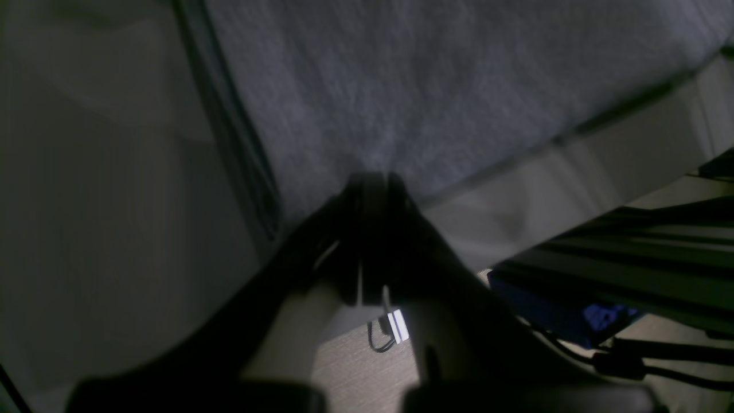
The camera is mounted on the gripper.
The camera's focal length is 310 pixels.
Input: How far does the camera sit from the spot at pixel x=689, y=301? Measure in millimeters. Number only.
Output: 213
